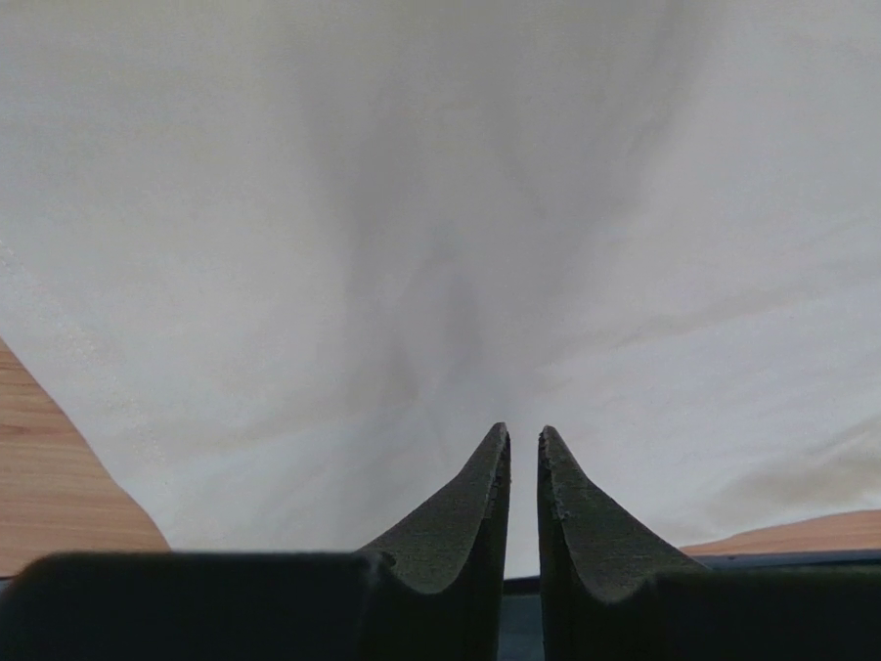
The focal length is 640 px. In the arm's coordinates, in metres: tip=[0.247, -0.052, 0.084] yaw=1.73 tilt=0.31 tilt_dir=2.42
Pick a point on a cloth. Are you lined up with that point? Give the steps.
Cloth: pixel (724, 233)
Going straight down, the gripper lands at: (467, 269)
Gap right in the picture ~ 0.092 m
Gap up in the picture ~ 0.003 m
Picture right, in the arm's axes = (cos(yaw), sin(yaw)) = (cos(1.73), sin(1.73)) = (-0.159, 0.987)
Picture up, in the arm's axes = (-sin(yaw), cos(yaw)) = (-0.987, -0.159)
Move = gap right * picture right + gap up * picture up = 0.092 * (-0.159, 0.987) + 0.003 * (-0.987, -0.159) = (-0.018, 0.090) m
New position = tip + move = (0.247, -0.052) + (-0.018, 0.090) = (0.229, 0.038) m
Distance to move = sqrt((-0.018)**2 + 0.090**2) = 0.092 m
Lined up (within 0.02 m)? 0.092 >= 0.02, so no
